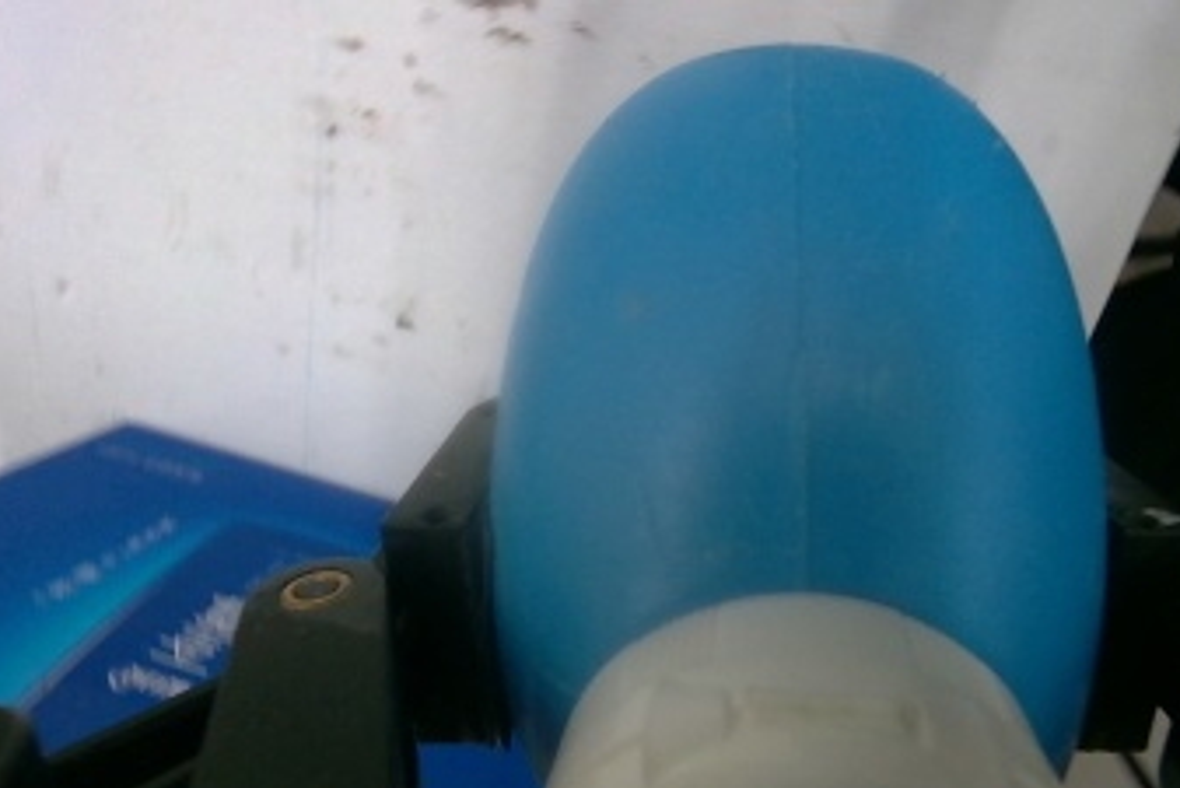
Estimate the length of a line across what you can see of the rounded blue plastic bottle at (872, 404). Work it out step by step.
Real size ≈ 6.0 cm
Edges: (501, 407), (1092, 403)
Apparent size = √((1092 − 501)² + (407 − 403)²) = 591 px
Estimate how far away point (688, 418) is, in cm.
6.9
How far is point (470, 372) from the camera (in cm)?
31.5
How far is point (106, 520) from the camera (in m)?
0.280
